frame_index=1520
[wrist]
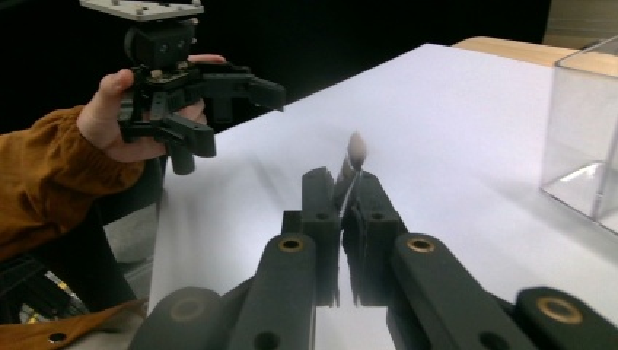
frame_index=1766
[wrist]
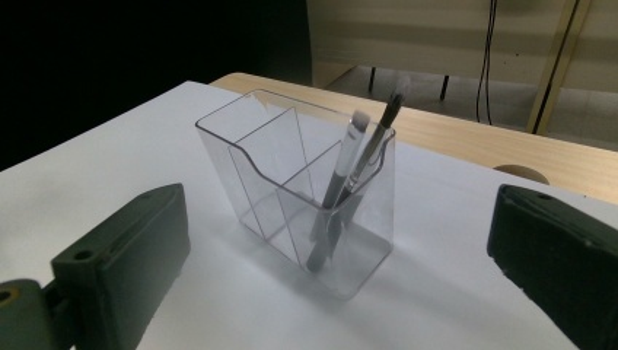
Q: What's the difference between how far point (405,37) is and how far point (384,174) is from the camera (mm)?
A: 1185
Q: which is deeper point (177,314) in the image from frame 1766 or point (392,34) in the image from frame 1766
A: point (392,34) in the image from frame 1766
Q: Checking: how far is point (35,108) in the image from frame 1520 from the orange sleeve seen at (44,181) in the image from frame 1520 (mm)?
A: 768
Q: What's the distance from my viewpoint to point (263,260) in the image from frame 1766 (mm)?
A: 245
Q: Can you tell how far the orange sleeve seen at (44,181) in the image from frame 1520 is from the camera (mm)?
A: 290
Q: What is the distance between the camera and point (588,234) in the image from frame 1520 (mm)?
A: 203
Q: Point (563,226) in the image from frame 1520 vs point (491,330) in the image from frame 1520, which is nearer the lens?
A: point (491,330) in the image from frame 1520
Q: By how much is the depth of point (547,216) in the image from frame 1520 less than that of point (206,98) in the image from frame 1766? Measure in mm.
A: 284
